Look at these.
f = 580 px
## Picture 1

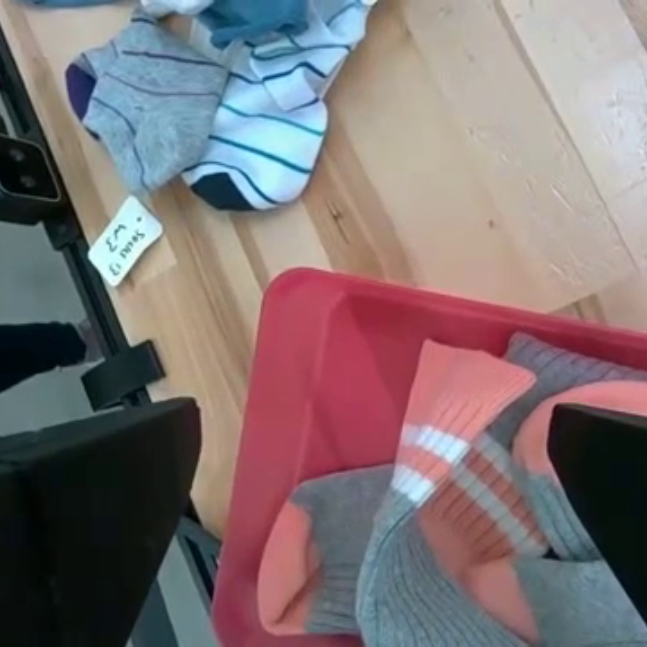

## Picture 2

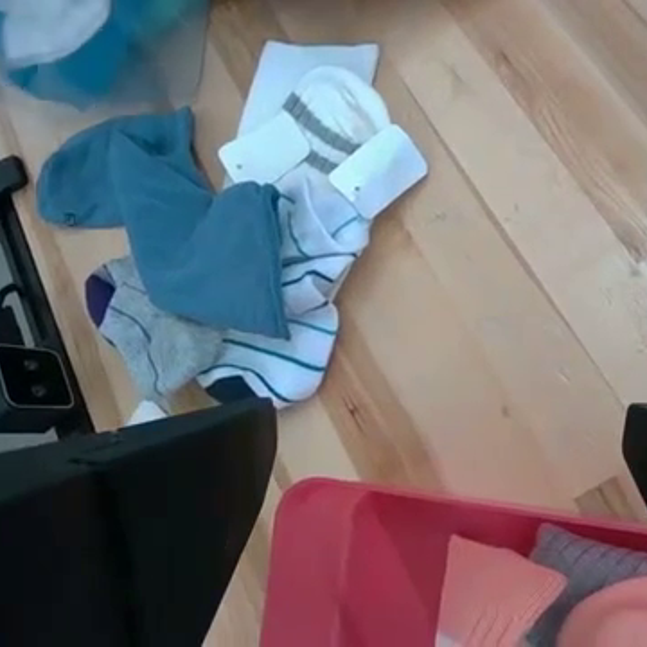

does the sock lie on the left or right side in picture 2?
right
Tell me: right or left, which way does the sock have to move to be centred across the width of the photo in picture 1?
right
